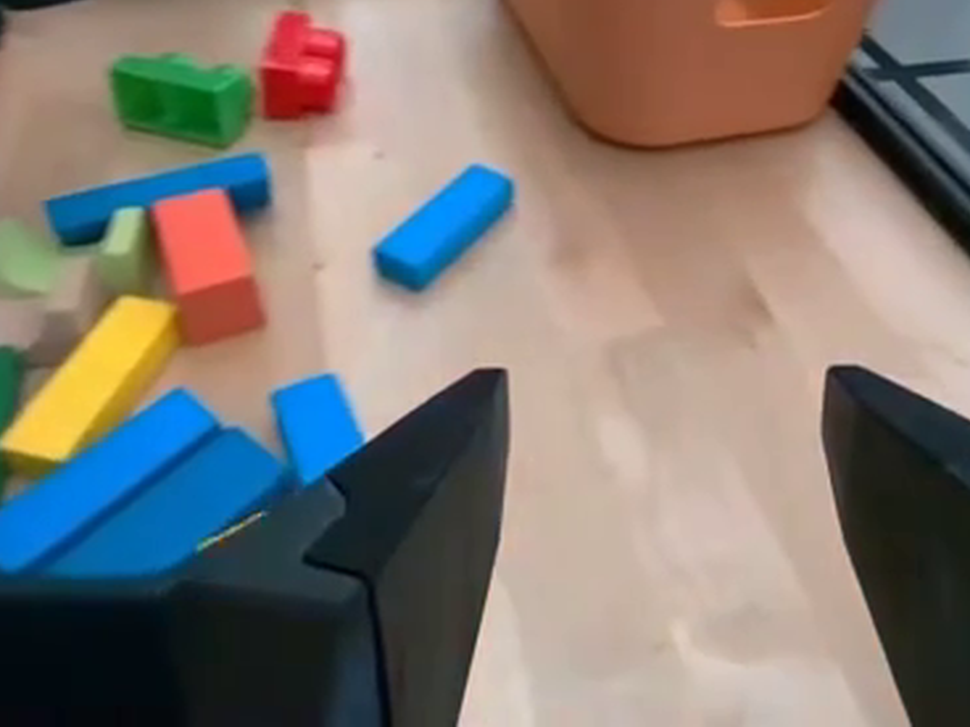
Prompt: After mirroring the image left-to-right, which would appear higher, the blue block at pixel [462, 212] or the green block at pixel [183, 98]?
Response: The green block.

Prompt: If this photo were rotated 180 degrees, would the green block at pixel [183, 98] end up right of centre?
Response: Yes.

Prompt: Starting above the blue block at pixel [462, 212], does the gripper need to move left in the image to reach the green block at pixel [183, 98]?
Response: Yes.

